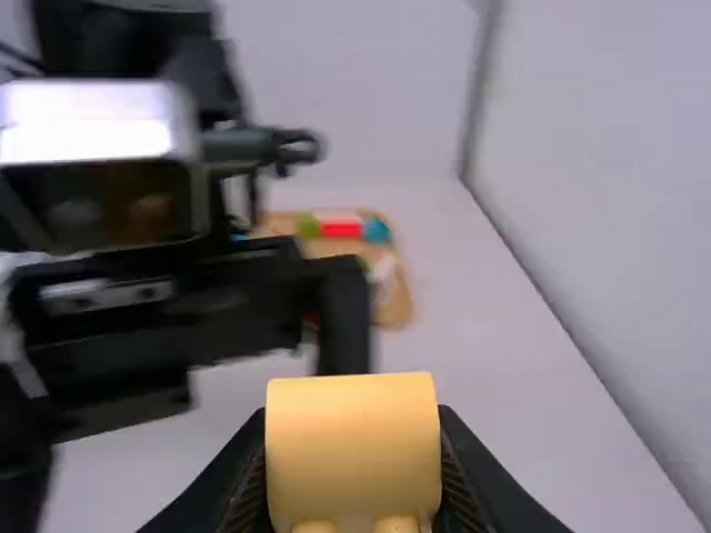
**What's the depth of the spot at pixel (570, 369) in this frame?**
51.0cm

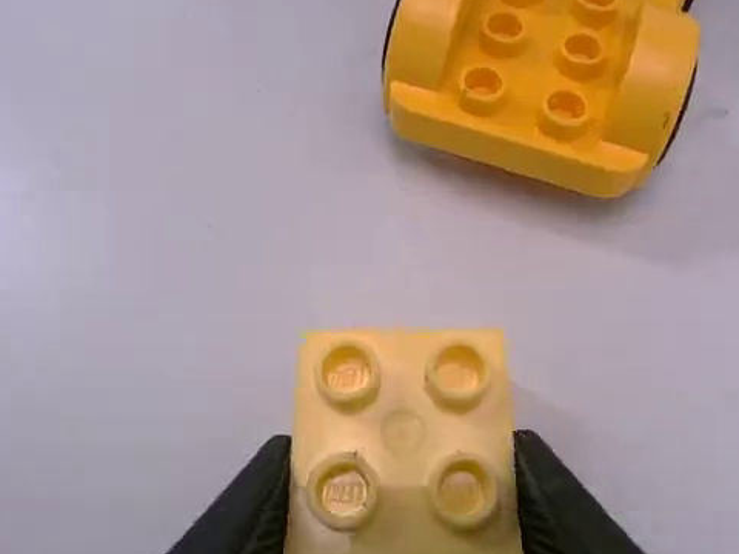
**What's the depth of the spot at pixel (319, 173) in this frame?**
13.3cm

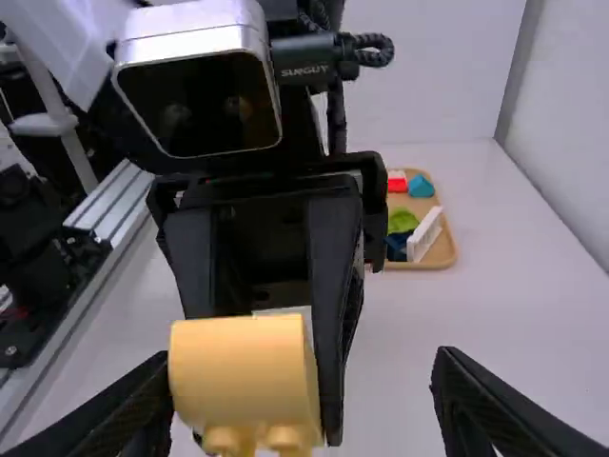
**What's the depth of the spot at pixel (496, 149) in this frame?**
77.2cm

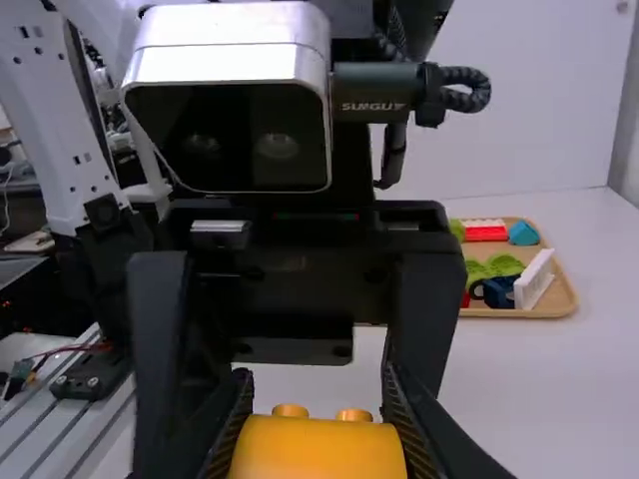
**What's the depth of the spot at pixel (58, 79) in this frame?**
33.9cm

